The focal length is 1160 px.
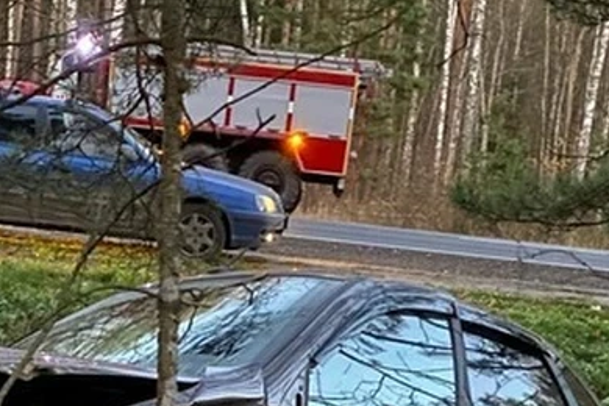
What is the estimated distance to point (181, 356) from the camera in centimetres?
395

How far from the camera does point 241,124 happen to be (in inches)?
665

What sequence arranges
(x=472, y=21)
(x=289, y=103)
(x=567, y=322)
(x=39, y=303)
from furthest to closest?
1. (x=472, y=21)
2. (x=289, y=103)
3. (x=567, y=322)
4. (x=39, y=303)

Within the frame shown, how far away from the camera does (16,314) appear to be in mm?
9768

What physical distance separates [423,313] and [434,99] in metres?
22.6

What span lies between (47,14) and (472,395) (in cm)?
209

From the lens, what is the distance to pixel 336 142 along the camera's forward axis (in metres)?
18.3

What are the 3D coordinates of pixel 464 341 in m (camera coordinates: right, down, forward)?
(0.59, 0.52, 4.49)

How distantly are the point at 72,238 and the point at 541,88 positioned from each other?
25314 mm

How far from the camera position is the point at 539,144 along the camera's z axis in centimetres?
2401

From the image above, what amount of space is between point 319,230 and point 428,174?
27.0 ft

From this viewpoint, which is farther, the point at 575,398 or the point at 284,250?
the point at 284,250

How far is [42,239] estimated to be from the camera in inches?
484

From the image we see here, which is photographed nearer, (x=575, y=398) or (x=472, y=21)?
(x=575, y=398)

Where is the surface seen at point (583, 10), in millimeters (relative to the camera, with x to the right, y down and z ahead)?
(1313, -920, 5684)

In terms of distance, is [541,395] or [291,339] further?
[541,395]

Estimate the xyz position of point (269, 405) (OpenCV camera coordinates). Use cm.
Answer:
(-11, 63, 367)

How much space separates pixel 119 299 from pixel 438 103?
2182 cm

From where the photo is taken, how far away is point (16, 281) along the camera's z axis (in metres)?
10.9

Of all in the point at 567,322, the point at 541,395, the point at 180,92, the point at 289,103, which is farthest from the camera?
the point at 289,103

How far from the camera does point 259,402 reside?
12.0 ft

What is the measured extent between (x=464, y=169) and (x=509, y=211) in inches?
514

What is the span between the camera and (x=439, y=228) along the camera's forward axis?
2060 centimetres
